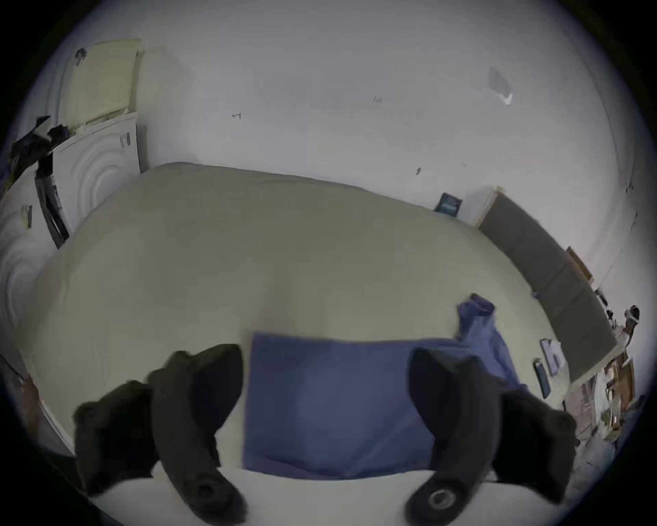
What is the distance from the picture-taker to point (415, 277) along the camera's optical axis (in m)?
0.491

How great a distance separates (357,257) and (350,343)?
24.2 cm

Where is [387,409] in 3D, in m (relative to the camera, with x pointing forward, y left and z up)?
(0.235, -0.091, -0.225)

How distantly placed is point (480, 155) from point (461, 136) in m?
0.193

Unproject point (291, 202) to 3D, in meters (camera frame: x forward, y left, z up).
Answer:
(0.639, 0.129, 0.209)

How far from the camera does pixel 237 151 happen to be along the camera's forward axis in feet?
2.600

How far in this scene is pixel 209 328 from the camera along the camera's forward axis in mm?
267

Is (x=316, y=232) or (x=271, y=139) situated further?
(x=271, y=139)

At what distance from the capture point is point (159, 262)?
0.321m

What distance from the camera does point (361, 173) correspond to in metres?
0.912

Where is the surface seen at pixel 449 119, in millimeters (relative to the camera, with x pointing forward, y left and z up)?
(694, -629, 750)

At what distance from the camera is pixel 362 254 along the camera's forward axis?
511mm

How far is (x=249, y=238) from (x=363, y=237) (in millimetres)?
322

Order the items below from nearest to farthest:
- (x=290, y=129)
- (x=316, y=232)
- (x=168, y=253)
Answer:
(x=168, y=253) → (x=316, y=232) → (x=290, y=129)

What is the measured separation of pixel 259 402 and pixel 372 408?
0.537 feet

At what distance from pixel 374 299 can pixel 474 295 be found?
14.22 inches

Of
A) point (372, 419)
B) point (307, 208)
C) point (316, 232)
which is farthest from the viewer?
point (307, 208)

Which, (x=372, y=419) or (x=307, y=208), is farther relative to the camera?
(x=307, y=208)

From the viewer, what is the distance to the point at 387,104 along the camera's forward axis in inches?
26.67

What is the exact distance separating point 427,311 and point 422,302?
2.6 centimetres

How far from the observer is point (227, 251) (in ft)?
1.310

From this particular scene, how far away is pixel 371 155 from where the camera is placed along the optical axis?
0.852m
